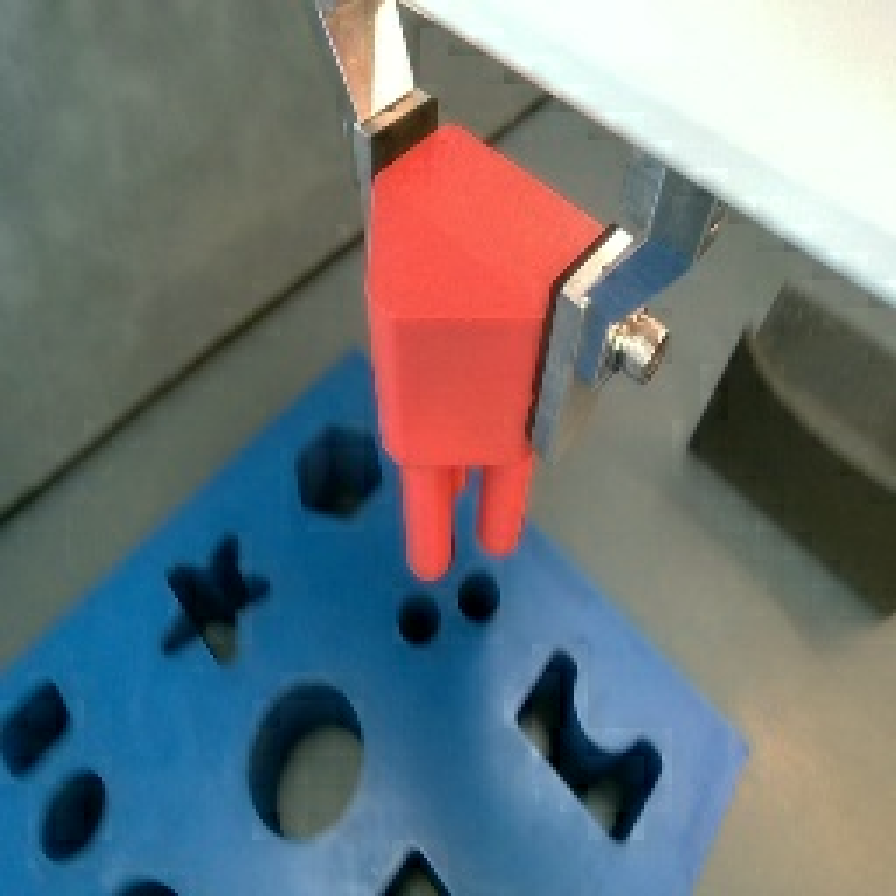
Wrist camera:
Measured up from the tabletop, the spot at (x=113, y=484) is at zero inches.
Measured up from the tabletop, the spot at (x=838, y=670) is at zero inches.
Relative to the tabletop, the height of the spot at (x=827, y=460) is two inches.
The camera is eleven inches above the tabletop.
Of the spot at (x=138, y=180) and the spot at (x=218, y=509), the spot at (x=138, y=180) is higher.
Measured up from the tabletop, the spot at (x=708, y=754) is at two inches.
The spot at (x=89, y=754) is two inches above the tabletop.
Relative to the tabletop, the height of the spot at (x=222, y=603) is one inch.
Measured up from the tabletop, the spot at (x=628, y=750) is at two inches.
